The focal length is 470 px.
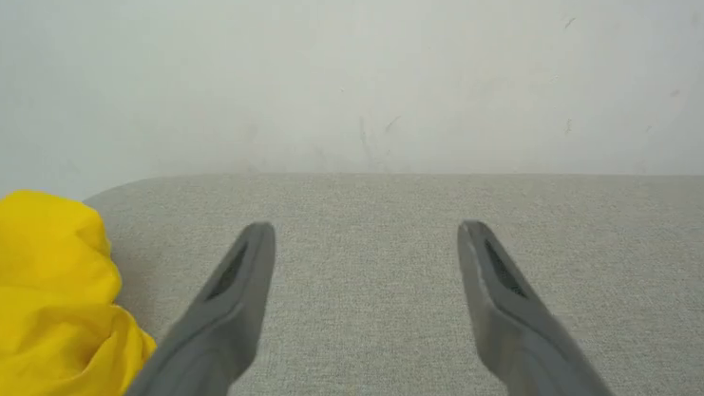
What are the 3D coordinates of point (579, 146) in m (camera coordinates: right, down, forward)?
(0.299, -0.067, 0.603)

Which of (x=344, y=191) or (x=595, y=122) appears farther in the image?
(x=595, y=122)

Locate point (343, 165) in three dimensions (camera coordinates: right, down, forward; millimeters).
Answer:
(-13, -43, 638)

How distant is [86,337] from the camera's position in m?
0.258

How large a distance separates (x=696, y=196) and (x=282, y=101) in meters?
0.458

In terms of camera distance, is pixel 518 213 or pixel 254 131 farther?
pixel 254 131

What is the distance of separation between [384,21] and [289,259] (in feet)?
1.024

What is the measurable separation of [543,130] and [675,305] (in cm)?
34.4

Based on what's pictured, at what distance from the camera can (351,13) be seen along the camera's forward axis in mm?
524

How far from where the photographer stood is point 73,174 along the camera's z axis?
668 mm

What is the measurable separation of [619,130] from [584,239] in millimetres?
314

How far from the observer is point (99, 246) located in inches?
12.06

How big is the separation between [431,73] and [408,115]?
0.203 ft

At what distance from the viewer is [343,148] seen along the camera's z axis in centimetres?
62.3

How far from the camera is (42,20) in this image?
545mm

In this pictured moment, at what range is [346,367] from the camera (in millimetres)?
268

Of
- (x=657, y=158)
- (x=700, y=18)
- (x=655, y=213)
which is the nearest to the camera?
(x=655, y=213)

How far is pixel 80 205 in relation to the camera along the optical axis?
1.054 ft

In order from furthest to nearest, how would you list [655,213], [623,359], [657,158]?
[657,158], [655,213], [623,359]

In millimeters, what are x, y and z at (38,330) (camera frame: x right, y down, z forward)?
(-155, 66, 244)

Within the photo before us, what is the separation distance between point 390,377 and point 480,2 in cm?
41.9

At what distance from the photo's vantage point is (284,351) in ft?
0.927

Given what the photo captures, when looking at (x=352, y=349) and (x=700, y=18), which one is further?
(x=700, y=18)
